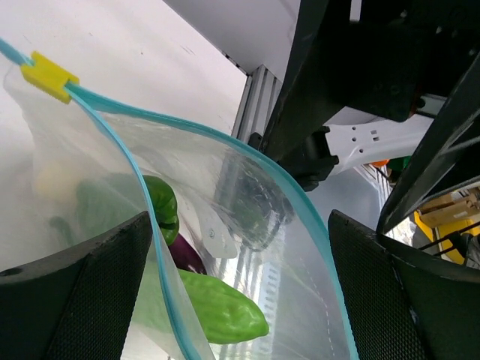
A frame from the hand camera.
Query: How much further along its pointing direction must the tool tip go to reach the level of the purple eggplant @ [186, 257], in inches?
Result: 2.4 inches
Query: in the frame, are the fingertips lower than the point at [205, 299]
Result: no
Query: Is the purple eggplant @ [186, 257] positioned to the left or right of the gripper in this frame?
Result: left
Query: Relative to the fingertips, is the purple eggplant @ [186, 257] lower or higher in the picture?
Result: lower
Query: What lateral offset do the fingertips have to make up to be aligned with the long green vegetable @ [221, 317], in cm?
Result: left 1.6 centimetres
